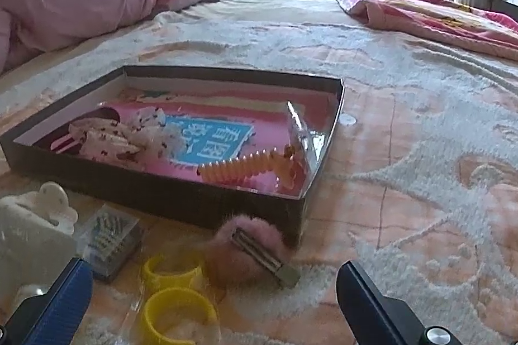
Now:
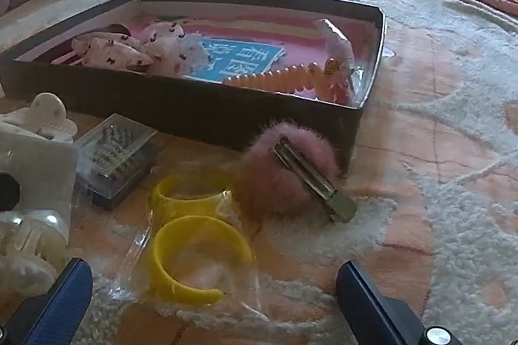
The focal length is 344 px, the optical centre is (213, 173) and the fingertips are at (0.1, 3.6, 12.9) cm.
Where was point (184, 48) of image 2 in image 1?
[165, 137]
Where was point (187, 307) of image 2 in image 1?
out of view
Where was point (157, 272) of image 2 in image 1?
[148, 329]
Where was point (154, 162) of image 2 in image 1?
[142, 242]
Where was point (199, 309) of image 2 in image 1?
out of view
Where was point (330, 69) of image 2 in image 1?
[288, 153]
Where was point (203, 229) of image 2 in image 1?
[180, 298]
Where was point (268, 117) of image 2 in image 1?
[229, 209]
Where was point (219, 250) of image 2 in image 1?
[192, 312]
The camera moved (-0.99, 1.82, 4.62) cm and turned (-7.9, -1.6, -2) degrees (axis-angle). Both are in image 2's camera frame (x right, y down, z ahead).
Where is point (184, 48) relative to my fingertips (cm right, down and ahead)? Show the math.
Same point in image 1: (165, 137)
Lens distortion: too large to triangulate
Depth by eye ≈ 23.3 cm
Right of the camera ≈ -2.1 cm
Down from the camera ≈ -8.9 cm
From the fingertips = (right, down, depth) - fingertips = (-2.1, -8.9, 23.3) - (0.1, 3.6, 12.9) = (-2.2, -12.5, 10.4) cm
Would closing now pinch that exact spot? no
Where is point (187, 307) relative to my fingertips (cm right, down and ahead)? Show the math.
Same point in image 1: out of view, so can't triangulate
Depth by eye ≈ 11.4 cm
Right of the camera ≈ -0.9 cm
Down from the camera ≈ 4.7 cm
From the fingertips = (right, down, depth) - fingertips = (-0.9, 4.7, 11.4) - (0.1, 3.6, 12.9) = (-1.0, 1.1, -1.5) cm
Would closing now pinch that exact spot? yes
